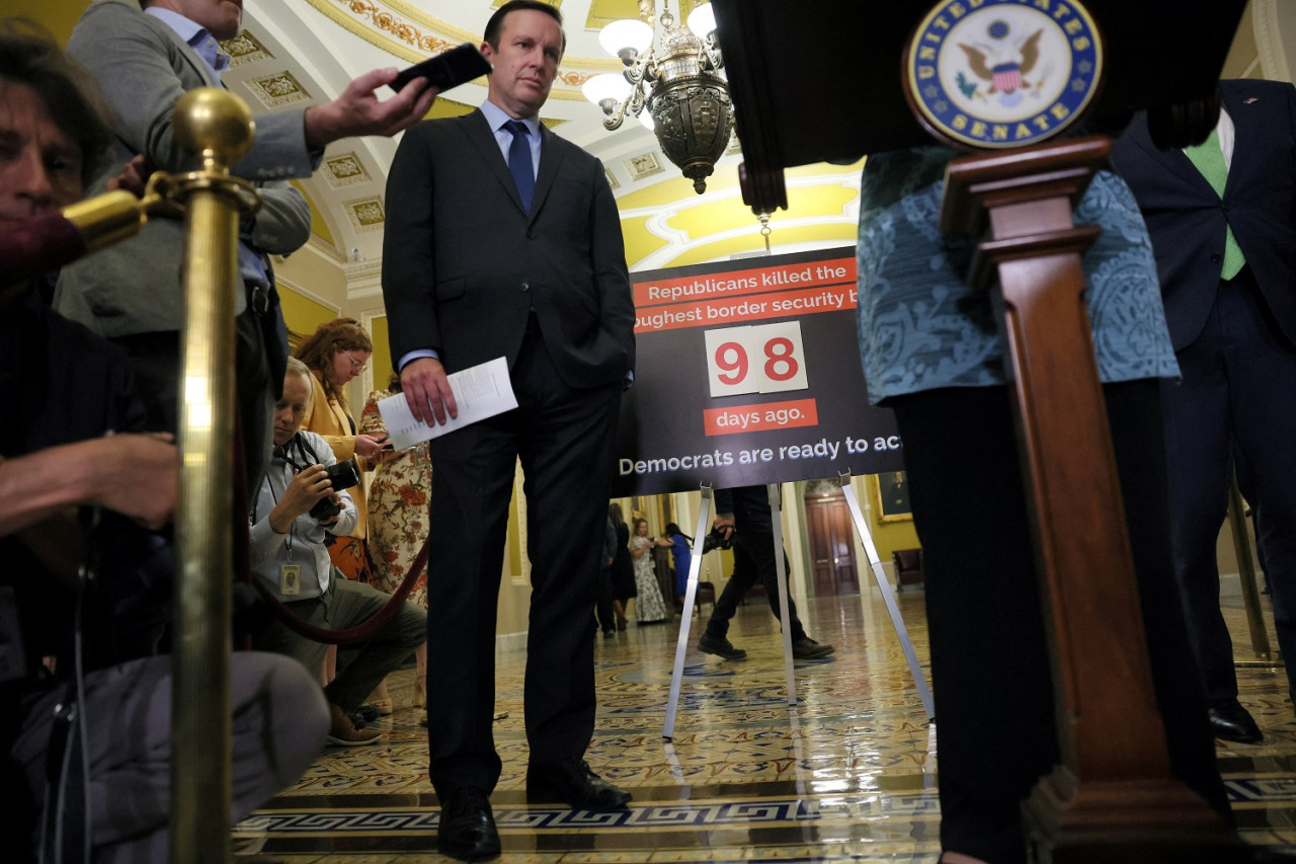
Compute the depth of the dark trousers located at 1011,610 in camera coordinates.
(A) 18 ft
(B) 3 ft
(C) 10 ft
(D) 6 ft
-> D
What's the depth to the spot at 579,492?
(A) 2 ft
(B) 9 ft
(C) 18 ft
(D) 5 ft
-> B
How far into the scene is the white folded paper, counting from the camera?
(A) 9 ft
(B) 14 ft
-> A
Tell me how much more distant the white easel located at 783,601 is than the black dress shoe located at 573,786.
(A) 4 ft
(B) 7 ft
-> A
